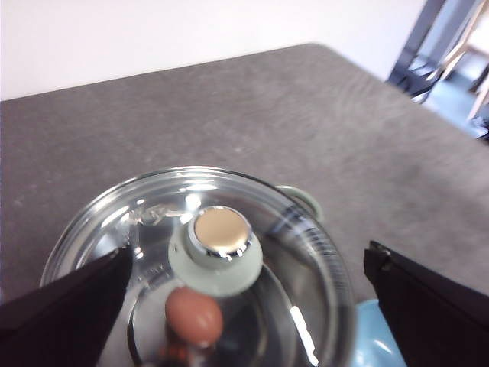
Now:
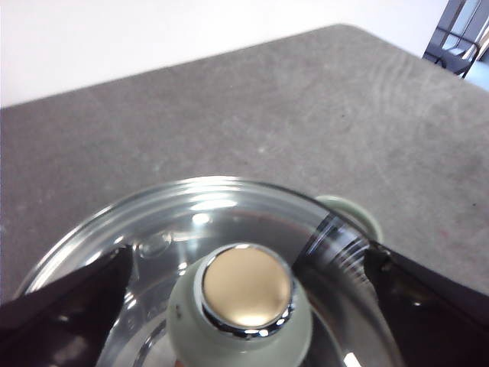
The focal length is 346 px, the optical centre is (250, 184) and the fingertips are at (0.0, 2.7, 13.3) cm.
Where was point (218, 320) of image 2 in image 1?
[203, 247]
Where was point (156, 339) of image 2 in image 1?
[150, 285]
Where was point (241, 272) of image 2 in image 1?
[218, 222]
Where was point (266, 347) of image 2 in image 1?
[229, 269]
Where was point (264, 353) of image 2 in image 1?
[229, 273]
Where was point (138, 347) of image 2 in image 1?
[137, 290]
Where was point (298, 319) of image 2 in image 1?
[252, 255]
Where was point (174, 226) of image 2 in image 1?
[169, 202]
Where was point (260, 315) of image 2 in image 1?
[229, 245]
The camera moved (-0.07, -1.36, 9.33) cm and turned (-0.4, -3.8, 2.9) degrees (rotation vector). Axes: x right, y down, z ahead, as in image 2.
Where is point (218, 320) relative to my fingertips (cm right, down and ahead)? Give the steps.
Same point in image 1: (203, 247)
Lens distortion: small
Corrected for the turn = (203, 247) rotated by (0.4, 3.8, -2.9) degrees = (229, 246)
Disparity in y = 246 − 320 = -74 px
Pixels from centre = 246 − 184 = 62 px
Depth = (focal length × move down − pixels from centre × move ahead) ÷ disparity = (346 × (-1.36) − 62 × 9.33) ÷ (-74) = (-470.56 − 578.46) ÷ (-74) = -1049.02 ÷ (-74) = 14.2 cm
Right of the camera = (x − centre x) × depth ÷ focal length = (218 − 250) × 14.2 ÷ 346 = -1.3 cm
Down from the camera = (y − centre y) × depth ÷ focal length = (320 − 184) × 14.2 ÷ 346 = 5.6 cm
From the fingertips = (right, down, depth) − fingertips = (-1.3, 5.6, 14.2) − (0.0, 2.7, 13.3) = (-1.3, 2.9, 0.9) cm
Between the fingers? no
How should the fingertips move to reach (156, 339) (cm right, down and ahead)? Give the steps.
Same point in image 1: (150, 285)
Lens distortion: small
Corrected for the turn = (150, 285) rotated by (0.4, 3.8, -2.9) degrees = (180, 285)
Disparity in y = 285 − 339 = -54 px
Pixels from centre = 285 − 184 = 101 px
Depth = (focal length × move down − pixels from centre × move ahead) ÷ disparity = (346 × (-1.36) − 101 × 9.33) ÷ (-54) = (-470.56 − 942.33) ÷ (-54) = -1412.89 ÷ (-54) = 26.2 cm
Right of the camera = (x − centre x) × depth ÷ focal length = (156 − 250) × 26.2 ÷ 346 = -7.1 cm
Down from the camera = (y − centre y) × depth ÷ focal length = (339 − 184) × 26.2 ÷ 346 = 11.7 cm
From the fingertips = (right, down, depth) − fingertips = (-7.1, 11.7, 26.2) − (0.0, 2.7, 13.3) = (-7.1, 9.0, 12.9) cm
Between the fingers? no
